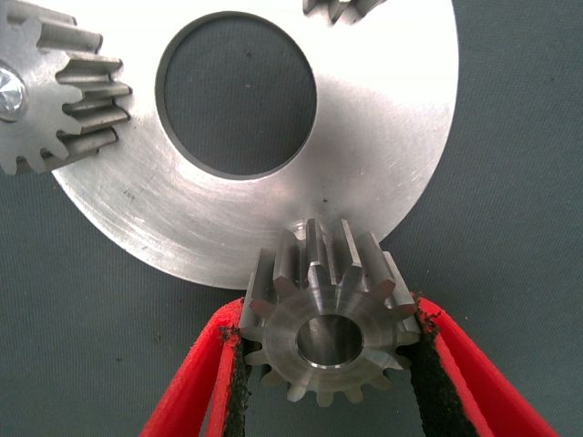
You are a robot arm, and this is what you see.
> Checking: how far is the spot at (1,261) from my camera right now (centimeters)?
14.1 centimeters
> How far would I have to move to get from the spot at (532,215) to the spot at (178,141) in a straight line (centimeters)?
13.6 centimeters
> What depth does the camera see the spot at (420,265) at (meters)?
0.140 meters
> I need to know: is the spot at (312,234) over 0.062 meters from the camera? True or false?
true
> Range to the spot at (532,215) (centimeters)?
13.5 centimeters
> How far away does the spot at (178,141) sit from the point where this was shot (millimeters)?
122 millimeters
